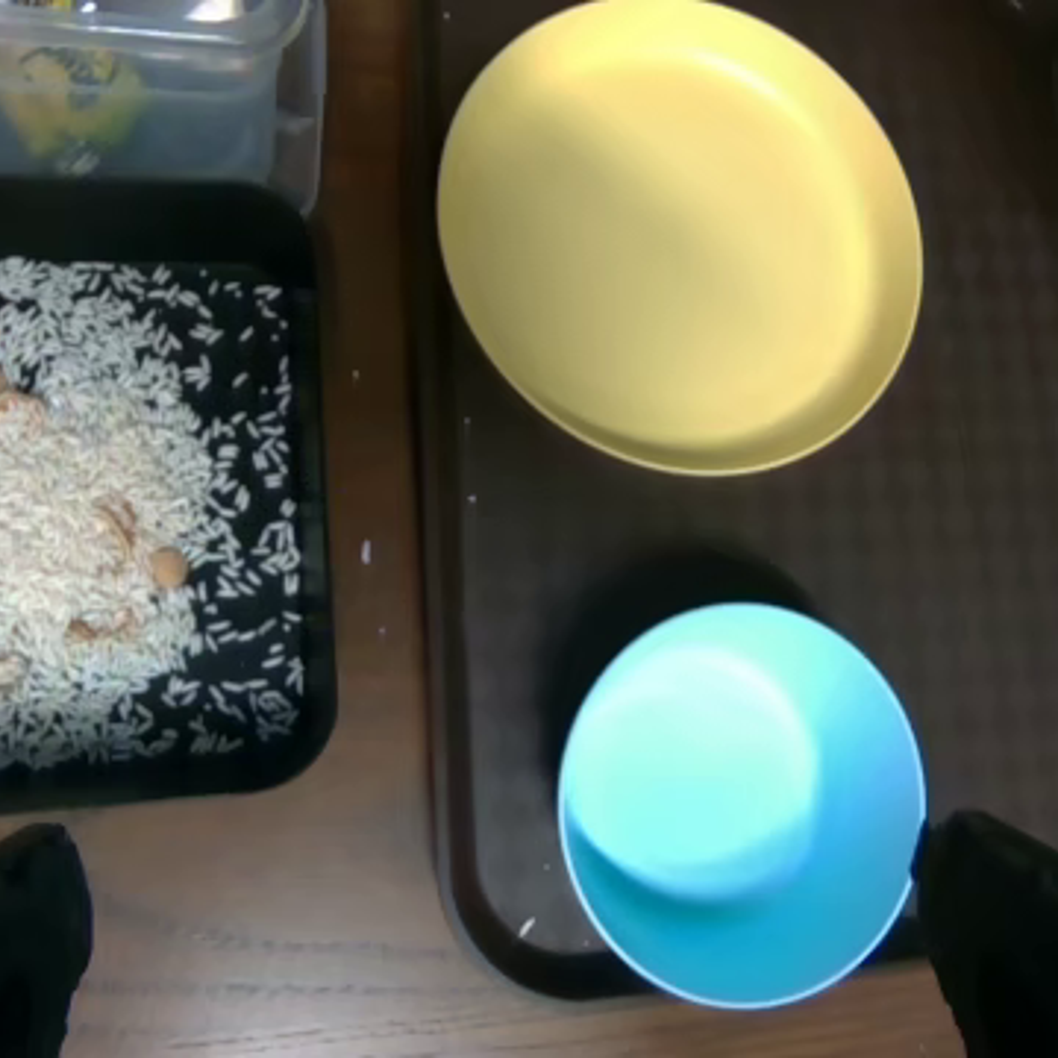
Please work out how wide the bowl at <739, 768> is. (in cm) 11.5
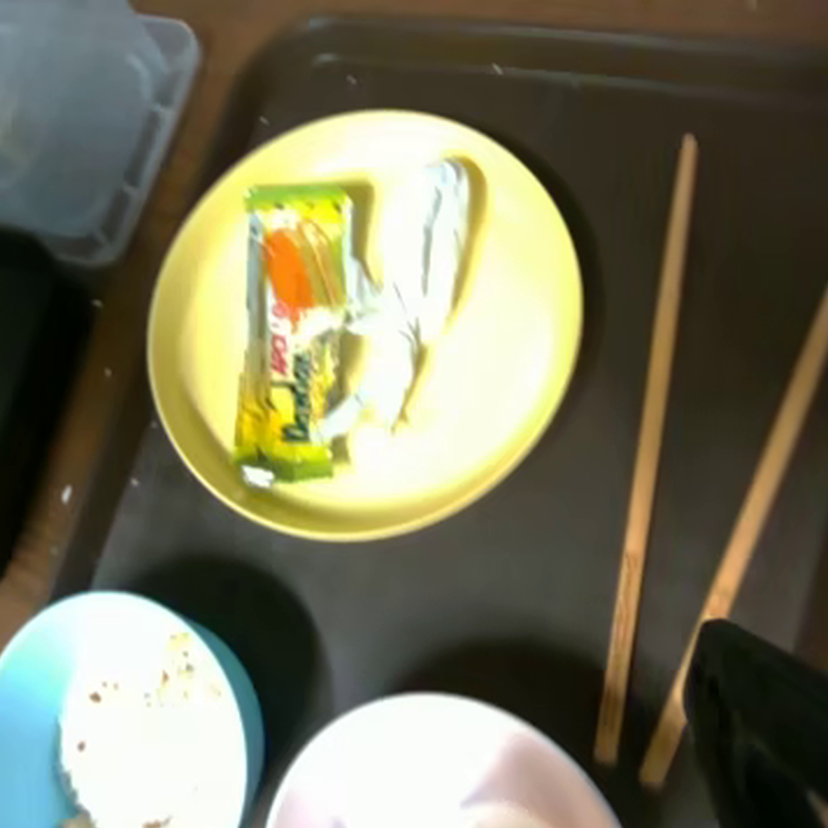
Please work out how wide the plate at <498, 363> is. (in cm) 18.4
